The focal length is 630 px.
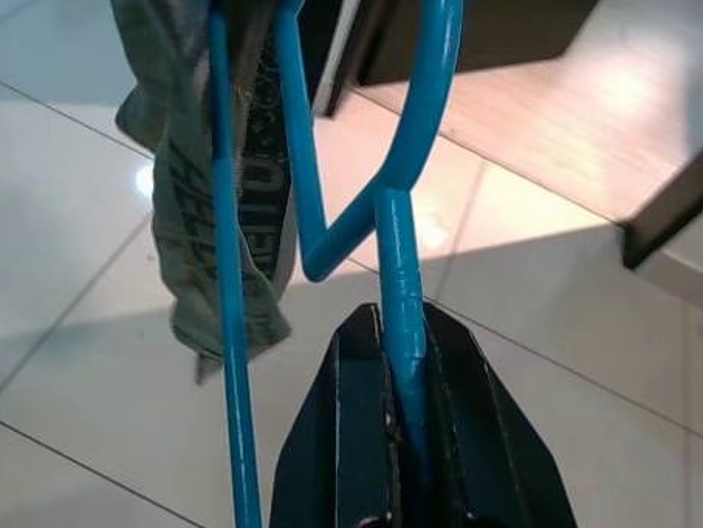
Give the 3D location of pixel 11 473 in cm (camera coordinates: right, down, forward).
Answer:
(-45.0, 27.6, 82.9)

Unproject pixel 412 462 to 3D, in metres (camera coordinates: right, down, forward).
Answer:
(0.007, 0.024, 0.077)

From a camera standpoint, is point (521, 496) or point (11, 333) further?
point (11, 333)

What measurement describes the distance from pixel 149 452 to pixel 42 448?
0.141 metres

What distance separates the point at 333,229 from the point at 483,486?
0.195 ft

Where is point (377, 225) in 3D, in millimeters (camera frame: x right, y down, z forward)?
(4, -6, 94)

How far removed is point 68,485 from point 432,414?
2.944 feet

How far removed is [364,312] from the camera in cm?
9.5

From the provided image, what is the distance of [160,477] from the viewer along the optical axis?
868 mm

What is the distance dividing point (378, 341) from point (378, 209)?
0.066 feet

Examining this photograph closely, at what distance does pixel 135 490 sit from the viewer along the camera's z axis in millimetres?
854

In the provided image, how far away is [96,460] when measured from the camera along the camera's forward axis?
86.1cm

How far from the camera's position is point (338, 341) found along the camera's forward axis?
0.086 m

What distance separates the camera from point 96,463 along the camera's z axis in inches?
33.82

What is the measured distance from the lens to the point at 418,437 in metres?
0.078

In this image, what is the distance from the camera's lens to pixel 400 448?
0.076 metres

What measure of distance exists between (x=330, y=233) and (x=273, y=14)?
6.8cm

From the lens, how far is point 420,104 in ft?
0.288

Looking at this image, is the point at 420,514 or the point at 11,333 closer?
the point at 420,514

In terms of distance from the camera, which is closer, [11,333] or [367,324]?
[367,324]
